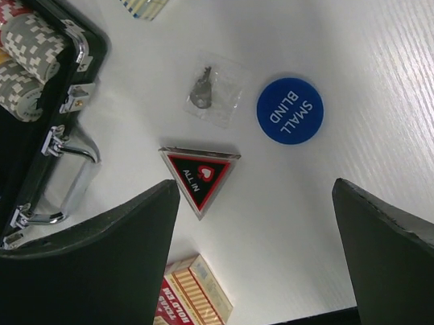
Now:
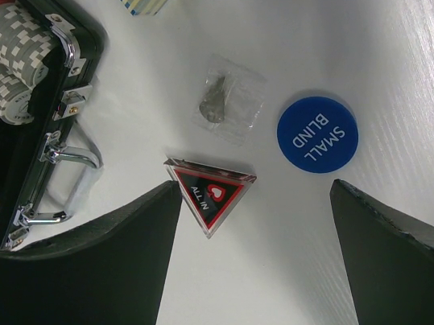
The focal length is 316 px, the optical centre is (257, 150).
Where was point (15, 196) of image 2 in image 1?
[15, 196]
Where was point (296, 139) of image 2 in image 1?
[273, 115]
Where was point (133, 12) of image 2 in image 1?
[135, 15]
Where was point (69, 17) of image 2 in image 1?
[78, 23]
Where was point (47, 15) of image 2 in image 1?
[62, 20]
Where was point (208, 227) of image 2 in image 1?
[199, 208]
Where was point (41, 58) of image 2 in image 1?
[55, 54]
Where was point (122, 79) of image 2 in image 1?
[122, 77]
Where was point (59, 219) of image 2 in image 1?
[55, 220]
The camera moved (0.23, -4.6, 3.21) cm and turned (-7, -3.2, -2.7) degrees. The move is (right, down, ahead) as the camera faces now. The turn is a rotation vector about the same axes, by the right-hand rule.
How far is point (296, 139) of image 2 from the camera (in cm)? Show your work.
Same point in image 1: (273, 115)
Lens distortion: small
With the camera's turn undone = (273, 115) rotated by (7, 3.2, 2.7) degrees = (294, 76)
Shift in y = 76 − 139 = -63 px
Pixels from centre = 76 − 150 = -74 px
Depth = (focal length × move down − pixels from centre × move ahead) / shift = (316 × (-4.6) − (-74) × 3.21) / (-63) = (-1453.6 − (-237.54)) / (-63) = -1216.06 / (-63) = 19.3 cm
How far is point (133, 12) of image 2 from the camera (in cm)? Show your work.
Same point in image 1: (135, 15)
Lens distortion: small
With the camera's turn undone = (135, 15) rotated by (7, 3.2, 2.7) degrees = (156, -36)
Shift in y = -36 − 12 = -48 px
Pixels from centre = -36 − 150 = -186 px
Depth = (focal length × move down − pixels from centre × move ahead) / shift = (316 × (-4.6) − (-186) × 3.21) / (-48) = (-1453.6 − (-597.06)) / (-48) = -856.54 / (-48) = 17.8 cm
